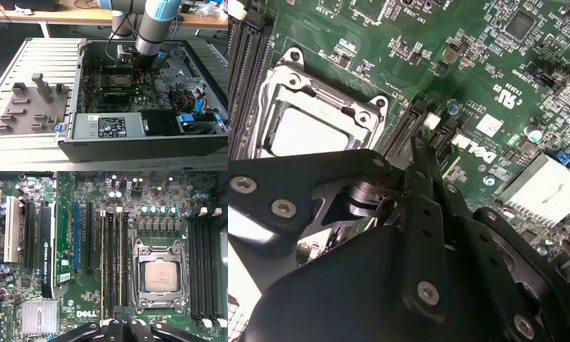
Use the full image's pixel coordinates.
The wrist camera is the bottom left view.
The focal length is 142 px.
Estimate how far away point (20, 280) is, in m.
0.189
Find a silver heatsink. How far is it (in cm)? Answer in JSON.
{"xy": [39, 315], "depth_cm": 17.8}
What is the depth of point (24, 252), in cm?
18.6
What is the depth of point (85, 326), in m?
0.103
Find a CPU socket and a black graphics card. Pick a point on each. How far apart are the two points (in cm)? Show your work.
CPU socket: pixel (160, 275), depth ≈ 19.0 cm
Black graphics card: pixel (47, 249), depth ≈ 12.4 cm
Difference in the image plane ≈ 12.5 cm
Depth difference = 19.0 - 12.4 = 6.6 cm
Straight-line distance = √(difference in the image plane² + depth difference²) = √(12.5² + 6.6²) = 14.1 cm
